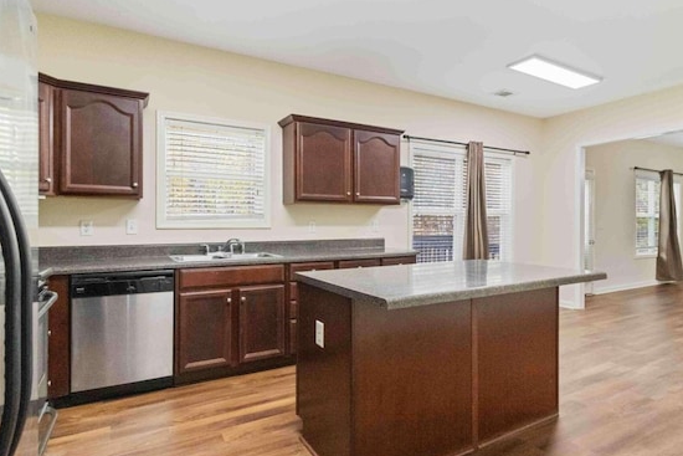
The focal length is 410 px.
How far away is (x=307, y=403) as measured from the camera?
7.18ft

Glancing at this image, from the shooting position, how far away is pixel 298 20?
3248 mm

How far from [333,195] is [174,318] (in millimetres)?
1804

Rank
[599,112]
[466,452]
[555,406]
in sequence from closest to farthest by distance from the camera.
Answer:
[466,452] → [555,406] → [599,112]

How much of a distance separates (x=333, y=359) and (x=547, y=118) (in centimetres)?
561

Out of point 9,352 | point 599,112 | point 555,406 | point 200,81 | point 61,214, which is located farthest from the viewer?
point 599,112

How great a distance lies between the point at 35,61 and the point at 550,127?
6277 millimetres

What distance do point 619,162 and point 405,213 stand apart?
15.9 feet

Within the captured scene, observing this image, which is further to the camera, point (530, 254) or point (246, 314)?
point (530, 254)

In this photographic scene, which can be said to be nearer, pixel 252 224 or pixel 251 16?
pixel 251 16

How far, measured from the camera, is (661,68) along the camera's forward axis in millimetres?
4246

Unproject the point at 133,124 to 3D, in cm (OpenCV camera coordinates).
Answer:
(-158, -78, 309)

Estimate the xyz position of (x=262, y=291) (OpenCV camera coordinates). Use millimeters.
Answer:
(-636, 512, 3260)

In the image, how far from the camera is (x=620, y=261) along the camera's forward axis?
288 inches

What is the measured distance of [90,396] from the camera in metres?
2.67

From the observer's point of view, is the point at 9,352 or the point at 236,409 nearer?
the point at 9,352

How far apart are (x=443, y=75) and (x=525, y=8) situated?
53.1 inches

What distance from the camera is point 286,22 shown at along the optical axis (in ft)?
10.8

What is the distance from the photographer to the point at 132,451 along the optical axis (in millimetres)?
2107

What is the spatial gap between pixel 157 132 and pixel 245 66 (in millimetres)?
1055

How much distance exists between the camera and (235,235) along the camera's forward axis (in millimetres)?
3785

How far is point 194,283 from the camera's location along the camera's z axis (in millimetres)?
2982

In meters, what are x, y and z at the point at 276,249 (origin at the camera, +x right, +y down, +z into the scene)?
(-0.64, 0.21, 3.97)
